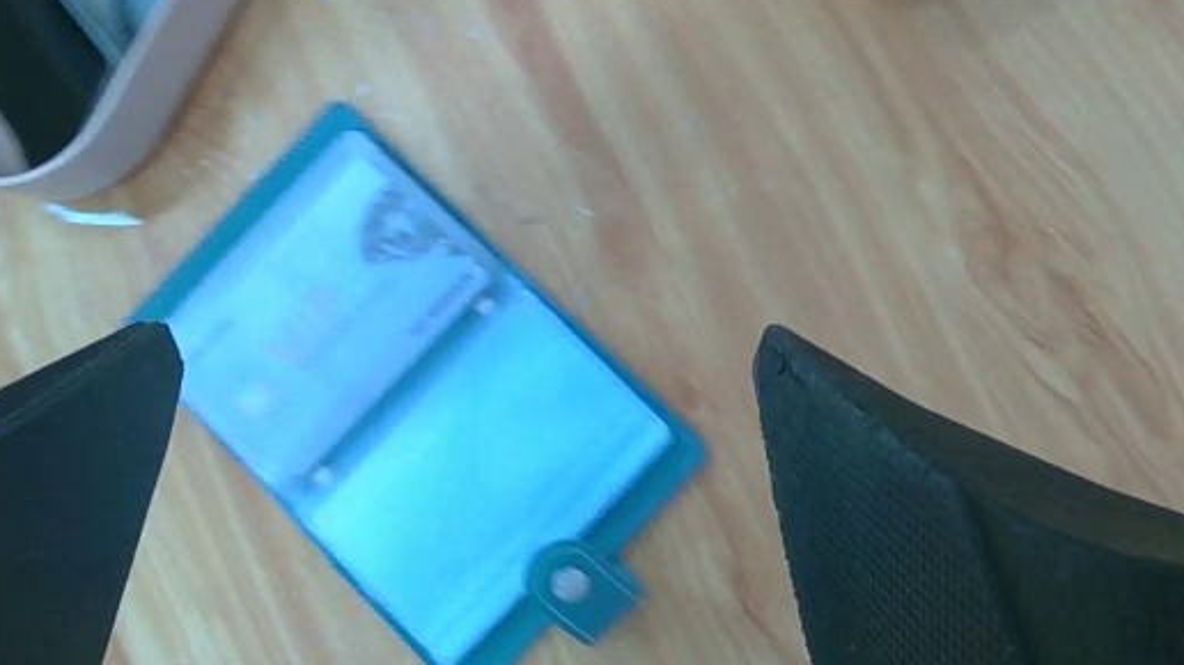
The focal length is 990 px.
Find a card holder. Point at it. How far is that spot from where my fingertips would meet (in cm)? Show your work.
Where the fingertips would meet: pixel (454, 349), depth ≈ 14.9 cm
Card holder: pixel (444, 429), depth ≈ 29.3 cm
Ahead = object depth − fingertip depth = 29.3 − 14.9 = 14.4 cm
Right of the fingertips ≈ -0.9 cm
Down from the fingertips ≈ 4.3 cm
Distance = √(ahead² + right² + down²) = √(14.4² + (-0.9)² + 4.3²) = 15.1 cm
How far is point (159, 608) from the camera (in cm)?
30.5
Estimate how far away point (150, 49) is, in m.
0.285
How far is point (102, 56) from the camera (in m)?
0.293
